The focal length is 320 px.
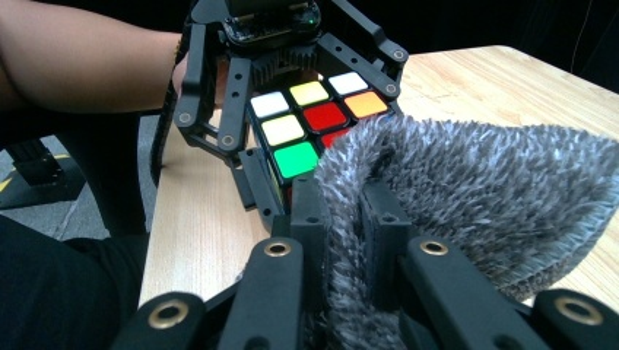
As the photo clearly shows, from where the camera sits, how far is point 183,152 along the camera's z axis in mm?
346

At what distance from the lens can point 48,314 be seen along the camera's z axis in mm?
204

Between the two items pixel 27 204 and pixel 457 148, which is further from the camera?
pixel 27 204

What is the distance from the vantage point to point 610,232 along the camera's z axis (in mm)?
255

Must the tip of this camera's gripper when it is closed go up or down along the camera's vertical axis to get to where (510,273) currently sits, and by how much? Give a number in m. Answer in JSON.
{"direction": "down", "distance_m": 0.024}

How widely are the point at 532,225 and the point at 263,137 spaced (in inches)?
3.83

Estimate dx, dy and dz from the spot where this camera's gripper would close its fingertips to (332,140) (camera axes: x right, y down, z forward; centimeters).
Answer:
(0.1, -2.1, 1.9)

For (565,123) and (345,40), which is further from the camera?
(565,123)

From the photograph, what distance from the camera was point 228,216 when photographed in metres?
0.28

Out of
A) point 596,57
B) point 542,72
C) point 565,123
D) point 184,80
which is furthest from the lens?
point 596,57

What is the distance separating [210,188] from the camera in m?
0.30

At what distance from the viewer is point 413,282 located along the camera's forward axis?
63 millimetres

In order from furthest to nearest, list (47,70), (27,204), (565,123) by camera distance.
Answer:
(27,204)
(565,123)
(47,70)

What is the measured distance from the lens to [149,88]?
282 mm

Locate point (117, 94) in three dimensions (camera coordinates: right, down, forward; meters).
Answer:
(-0.172, -0.073, 0.284)

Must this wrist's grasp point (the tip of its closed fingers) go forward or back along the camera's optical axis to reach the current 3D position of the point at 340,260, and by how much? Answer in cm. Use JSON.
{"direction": "back", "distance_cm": 3.2}

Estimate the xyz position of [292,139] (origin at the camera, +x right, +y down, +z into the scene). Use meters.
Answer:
(-0.007, -0.015, 0.131)

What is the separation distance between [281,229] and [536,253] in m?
0.08

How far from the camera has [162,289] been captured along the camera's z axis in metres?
0.22

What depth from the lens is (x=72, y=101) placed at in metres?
0.29

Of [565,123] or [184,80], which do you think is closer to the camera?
[184,80]

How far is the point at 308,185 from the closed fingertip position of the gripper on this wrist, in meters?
0.02

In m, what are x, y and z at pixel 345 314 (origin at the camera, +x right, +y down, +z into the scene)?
(0.009, 0.034, 0.077)

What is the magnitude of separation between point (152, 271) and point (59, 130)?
249 mm

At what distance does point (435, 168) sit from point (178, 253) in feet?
0.71

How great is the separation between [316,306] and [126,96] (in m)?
0.29

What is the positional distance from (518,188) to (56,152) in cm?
164.5
